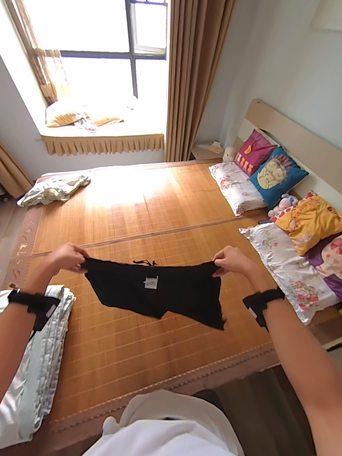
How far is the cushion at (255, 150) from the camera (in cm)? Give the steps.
Opposite edges: (266, 138), (241, 170)
Physical span ≈ 37.6 cm
Apparent span = √((266 - 241)² + (170 - 138)²) = 41 px
Focal length ≈ 180 px
Depth = focal length × physical span / apparent span = 180 × 37.6 / 41 = 165.1 cm
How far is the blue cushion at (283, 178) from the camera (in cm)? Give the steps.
Opposite edges: (269, 209), (307, 171)
Physical span ≈ 44.3 cm
Apparent span = √((307 - 269)² + (209 - 171)²) = 54 px
Depth = focal length × physical span / apparent span = 180 × 44.3 / 54 = 147.7 cm
